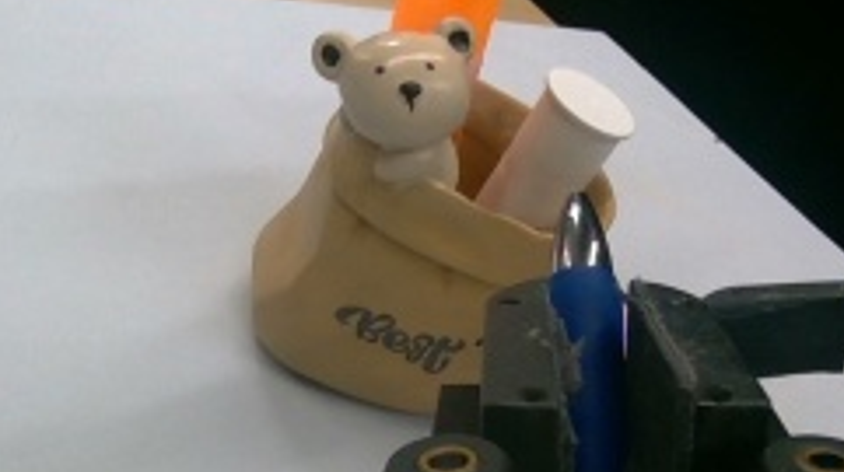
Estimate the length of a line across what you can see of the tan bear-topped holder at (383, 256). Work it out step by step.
Physical span ≈ 10.0 cm
Edges: (322, 384), (503, 93)
Span in pixels = √((503 - 322)² + (384 - 93)²) = 343 px
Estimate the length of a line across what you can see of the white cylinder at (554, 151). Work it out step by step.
Physical span ≈ 2.3 cm
Edges: (519, 131), (594, 175)
Span in pixels = √((594 - 519)² + (175 - 131)²) = 87 px
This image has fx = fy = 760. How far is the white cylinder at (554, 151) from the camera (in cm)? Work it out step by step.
Depth = focal length · physical span / span in pixels = 760 · 2.3 / 87 = 20.1 cm
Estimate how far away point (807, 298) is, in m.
0.189
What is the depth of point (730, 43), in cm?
111.1
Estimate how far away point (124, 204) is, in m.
0.235
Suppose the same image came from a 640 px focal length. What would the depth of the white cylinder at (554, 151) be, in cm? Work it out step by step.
Depth = focal length · physical span / span in pixels = 640 · 2.3 / 87 = 16.9 cm
